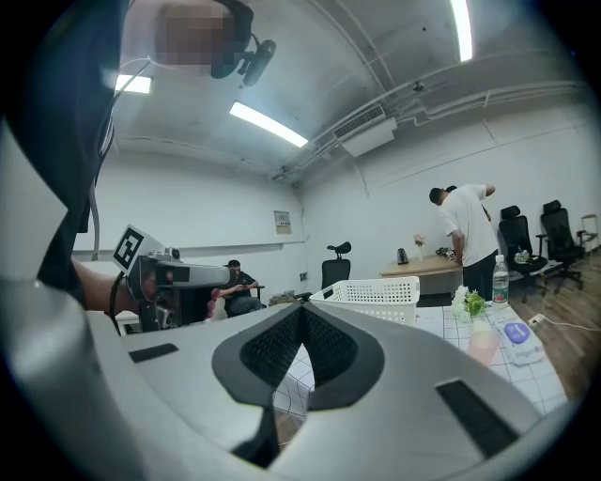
### need distance the surface at (244, 121) to the surface at (403, 122)
[A] 2.89 m [B] 5.70 m
A

### How far is the surface at (403, 122) from where the picture was taken?
[A] 0.49 m [B] 1.92 m [C] 3.77 m [D] 0.97 m
B

### What distance separates the surface at (253, 120) from the camera?
[A] 1.50 m [B] 2.63 m
A

### Can you estimate how far the surface at (434, 257) is from the surface at (353, 189)?
[A] 3.76 m [B] 1.96 m
B

### Along the camera's depth axis, how much farther is the surface at (305, 211) than the surface at (244, 121)?
[A] 3.43 m [B] 2.00 m
B

